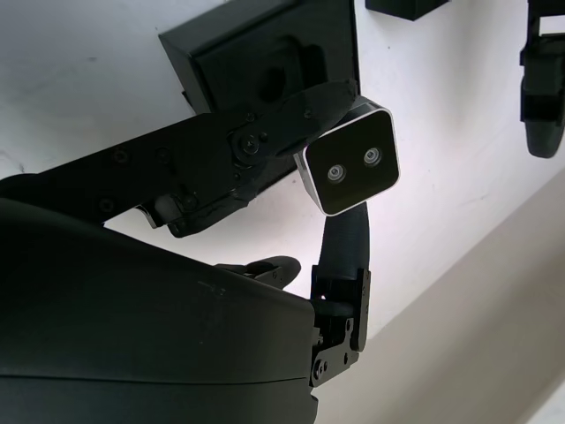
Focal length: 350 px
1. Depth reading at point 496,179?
approximately 0.496 meters
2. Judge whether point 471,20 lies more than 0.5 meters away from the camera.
no
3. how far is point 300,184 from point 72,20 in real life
approximately 0.171 meters
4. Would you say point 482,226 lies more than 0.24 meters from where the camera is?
yes
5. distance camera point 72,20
approximately 0.140 meters
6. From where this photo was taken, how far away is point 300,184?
approximately 0.270 meters
